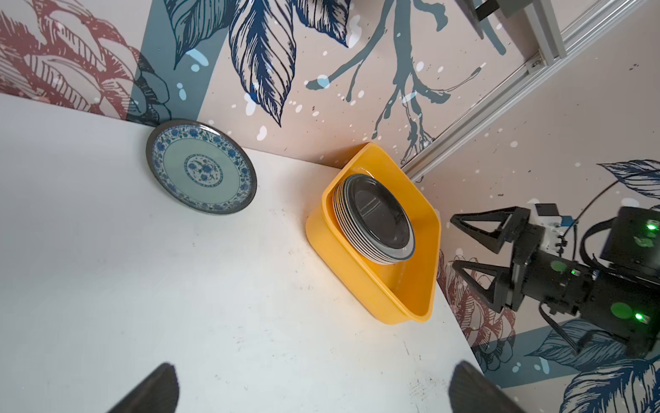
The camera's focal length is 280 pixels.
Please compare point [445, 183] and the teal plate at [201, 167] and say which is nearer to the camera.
teal plate at [201, 167]
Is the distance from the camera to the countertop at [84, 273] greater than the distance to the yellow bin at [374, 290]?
no
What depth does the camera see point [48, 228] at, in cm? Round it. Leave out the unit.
24
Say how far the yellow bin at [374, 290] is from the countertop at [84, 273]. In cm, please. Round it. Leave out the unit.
35
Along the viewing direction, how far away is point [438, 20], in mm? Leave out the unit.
464
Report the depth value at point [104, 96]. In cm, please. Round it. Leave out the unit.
34
